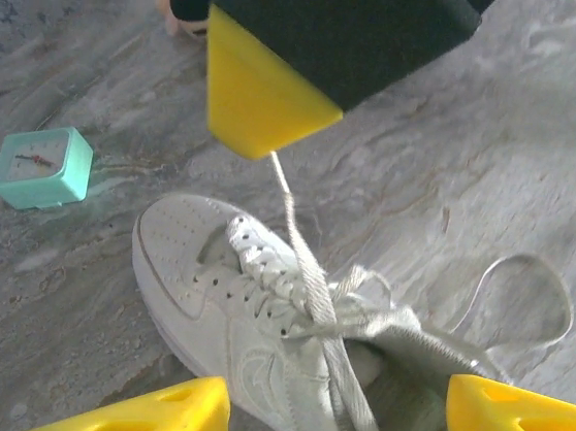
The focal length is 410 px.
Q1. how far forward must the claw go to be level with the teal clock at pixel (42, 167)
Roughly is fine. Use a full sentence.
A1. The axial distance from the jaws to the teal clock at pixel (42, 167) is 0.25 m.

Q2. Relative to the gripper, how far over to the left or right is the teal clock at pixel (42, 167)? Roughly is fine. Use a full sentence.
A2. The lateral shift required before the jaws line up with the teal clock at pixel (42, 167) is 0.24 m to the left.

